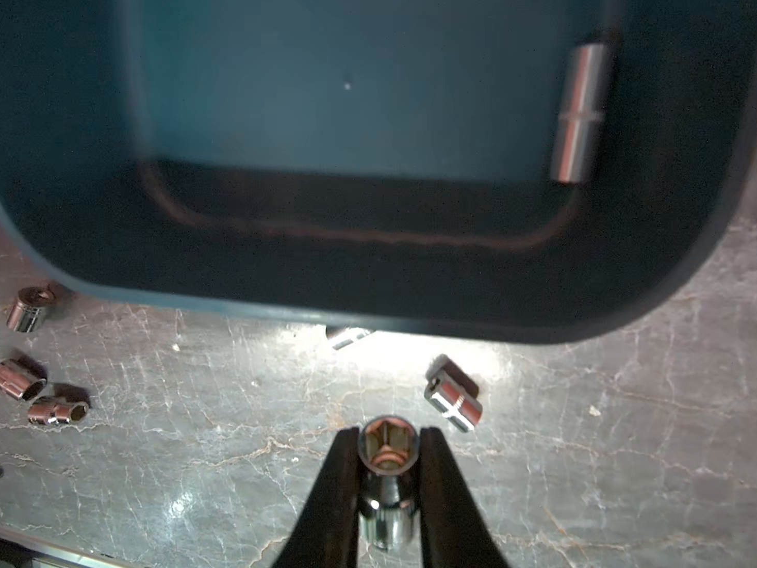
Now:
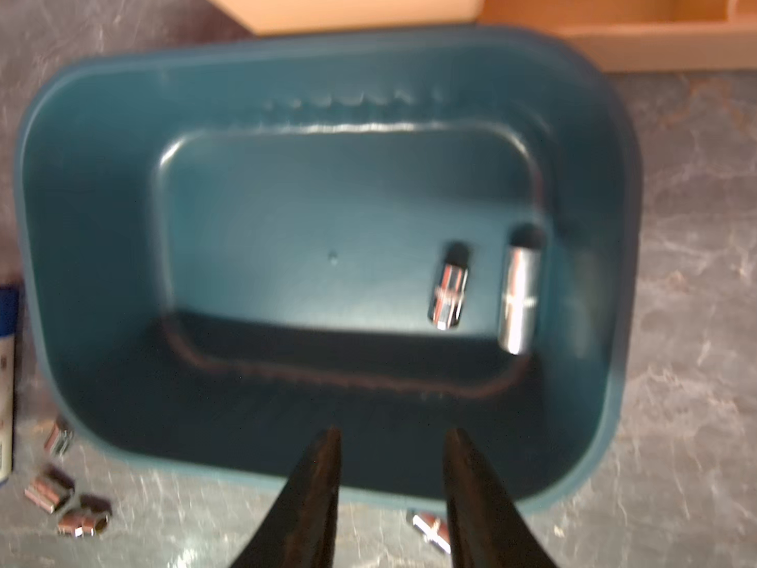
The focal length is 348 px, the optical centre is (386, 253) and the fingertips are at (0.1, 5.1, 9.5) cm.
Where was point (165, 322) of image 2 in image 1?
[142, 166]
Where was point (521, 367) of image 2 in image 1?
[574, 210]
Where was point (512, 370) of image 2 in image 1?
[563, 214]
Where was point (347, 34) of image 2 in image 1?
out of view
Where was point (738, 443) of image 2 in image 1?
out of view
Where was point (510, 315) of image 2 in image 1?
[570, 135]
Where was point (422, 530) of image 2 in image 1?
[442, 405]
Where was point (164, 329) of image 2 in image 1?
[141, 175]
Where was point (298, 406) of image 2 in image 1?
[304, 256]
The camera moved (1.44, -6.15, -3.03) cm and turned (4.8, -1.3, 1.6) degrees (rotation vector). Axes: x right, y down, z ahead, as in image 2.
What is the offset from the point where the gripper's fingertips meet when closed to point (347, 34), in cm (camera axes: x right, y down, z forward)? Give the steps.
In image 1: out of view, so can't triangulate
Estimated depth ≈ 11.7 cm
Right of the camera ≈ -1.3 cm
Down from the camera ≈ -6.9 cm
Offset = (right, down, depth) - fingertips = (-1.3, -6.9, 11.7) - (0.1, 5.1, 9.5) = (-1.4, -12.0, 2.2) cm
If I closed now, would that point be between the fingertips? no
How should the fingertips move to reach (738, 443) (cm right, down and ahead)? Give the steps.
In image 1: out of view, so can't triangulate
Estimated depth ≈ 17.5 cm
Right of the camera ≈ 17.8 cm
Down from the camera ≈ 9.0 cm
Offset = (right, down, depth) - fingertips = (17.8, 9.0, 17.5) - (0.1, 5.1, 9.5) = (17.7, 3.9, 8.0) cm
If I closed now, would that point be between the fingertips? no
